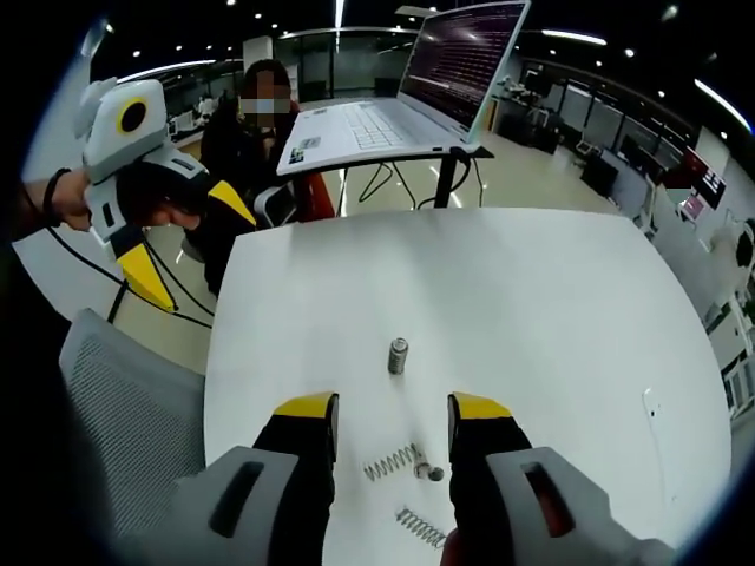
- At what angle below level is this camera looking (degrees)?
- 49 deg.
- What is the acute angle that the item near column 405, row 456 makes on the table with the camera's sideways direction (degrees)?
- 28 deg.
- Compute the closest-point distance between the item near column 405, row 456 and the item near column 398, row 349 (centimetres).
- 7.2cm.
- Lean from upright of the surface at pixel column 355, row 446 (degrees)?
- 90 deg.
